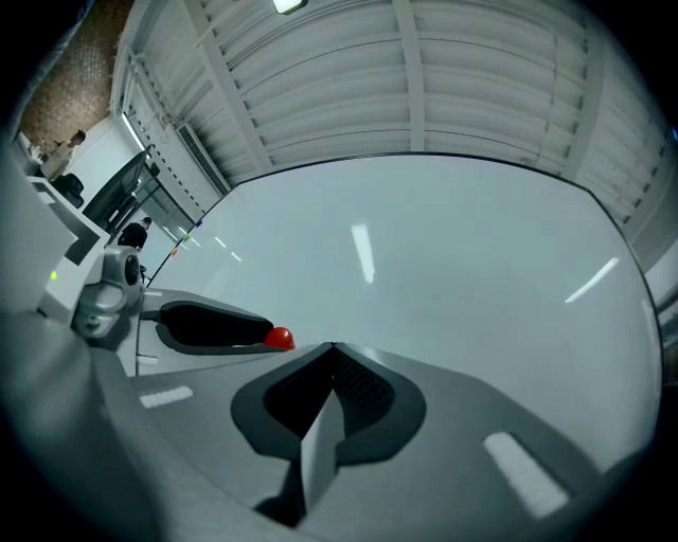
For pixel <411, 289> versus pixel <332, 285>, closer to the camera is pixel <411, 289>.
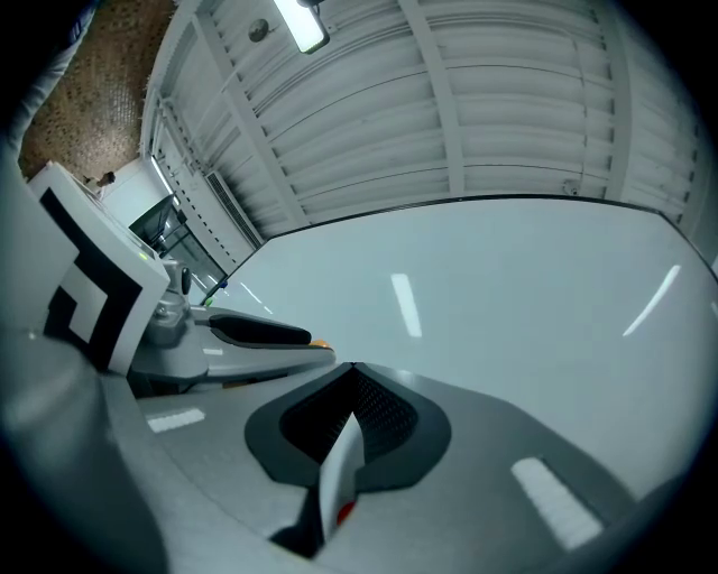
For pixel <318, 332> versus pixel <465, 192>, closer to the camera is pixel <318, 332>.
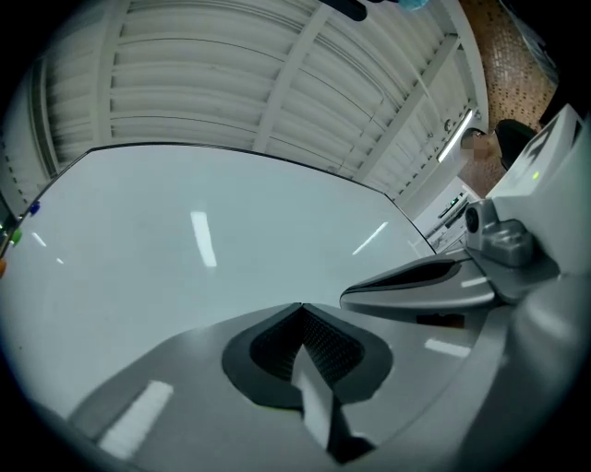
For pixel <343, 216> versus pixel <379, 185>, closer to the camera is pixel <343, 216>.
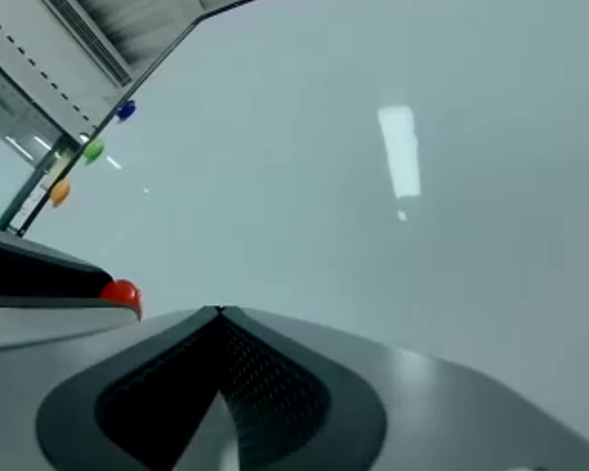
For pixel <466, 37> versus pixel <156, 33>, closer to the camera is pixel <466, 37>.
